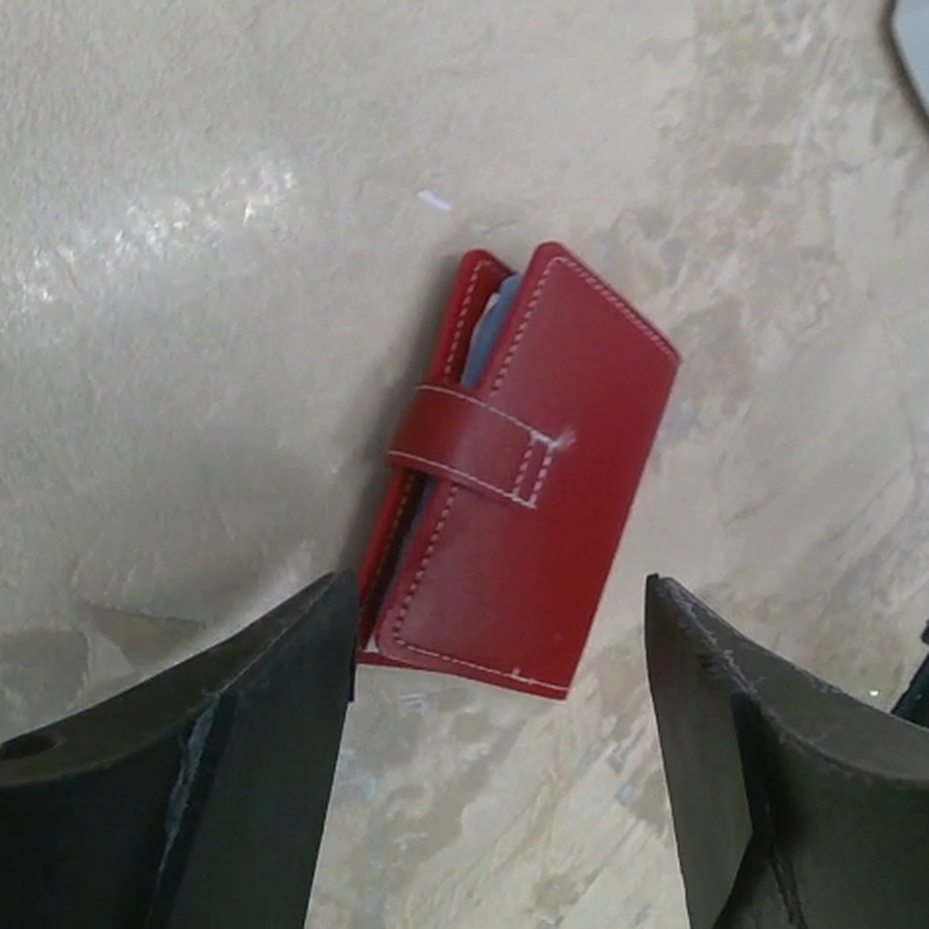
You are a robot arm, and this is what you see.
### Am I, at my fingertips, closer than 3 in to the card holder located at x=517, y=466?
Yep.

